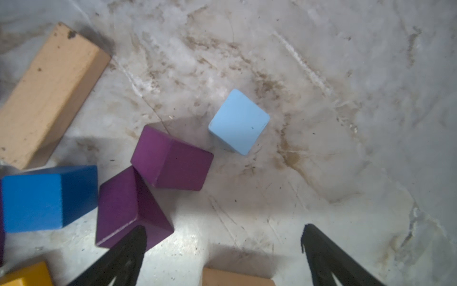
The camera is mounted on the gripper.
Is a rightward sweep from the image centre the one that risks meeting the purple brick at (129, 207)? no
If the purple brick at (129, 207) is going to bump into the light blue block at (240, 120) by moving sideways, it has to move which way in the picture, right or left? right
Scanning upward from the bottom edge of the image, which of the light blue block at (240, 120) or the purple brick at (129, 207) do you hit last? the light blue block
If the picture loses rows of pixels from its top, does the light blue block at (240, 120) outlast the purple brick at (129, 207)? no
